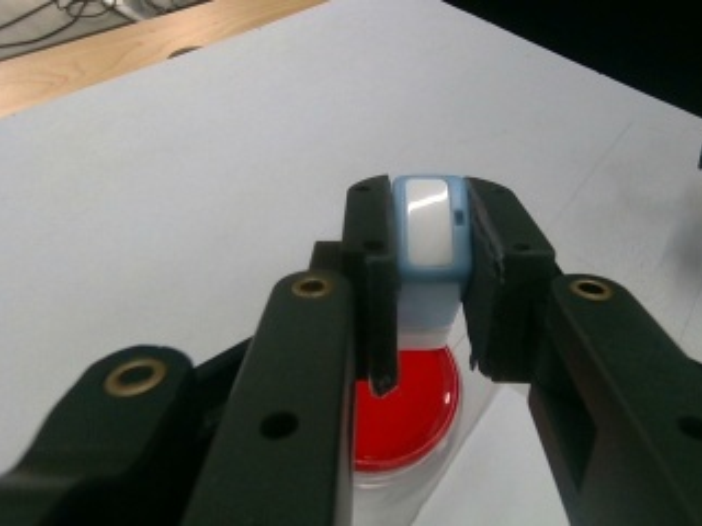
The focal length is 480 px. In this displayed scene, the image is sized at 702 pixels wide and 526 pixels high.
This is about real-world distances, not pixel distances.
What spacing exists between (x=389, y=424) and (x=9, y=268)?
0.189m

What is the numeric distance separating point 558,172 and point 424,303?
0.264m

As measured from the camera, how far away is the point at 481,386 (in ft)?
0.696

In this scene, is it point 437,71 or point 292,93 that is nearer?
point 292,93

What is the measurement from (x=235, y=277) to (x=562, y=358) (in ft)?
0.628

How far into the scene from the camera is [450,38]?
444 millimetres

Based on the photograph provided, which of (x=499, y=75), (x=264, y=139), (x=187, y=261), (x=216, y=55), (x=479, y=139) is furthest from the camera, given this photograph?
(x=499, y=75)

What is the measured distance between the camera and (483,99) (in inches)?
14.87

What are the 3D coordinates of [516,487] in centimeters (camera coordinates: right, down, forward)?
(6.6, 9.0, 18.4)

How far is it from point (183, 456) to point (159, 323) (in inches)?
6.71

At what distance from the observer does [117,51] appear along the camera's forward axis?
40.0cm

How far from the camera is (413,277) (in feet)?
0.326

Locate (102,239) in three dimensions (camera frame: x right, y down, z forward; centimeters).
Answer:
(-12.4, -1.2, 24.9)

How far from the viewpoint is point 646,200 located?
31.2 centimetres

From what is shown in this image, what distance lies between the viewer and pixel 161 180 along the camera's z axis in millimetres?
280

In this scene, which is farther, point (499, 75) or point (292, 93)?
point (499, 75)

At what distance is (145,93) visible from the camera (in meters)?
0.335

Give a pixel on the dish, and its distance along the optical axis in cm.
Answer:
[409,413], 18.8 cm
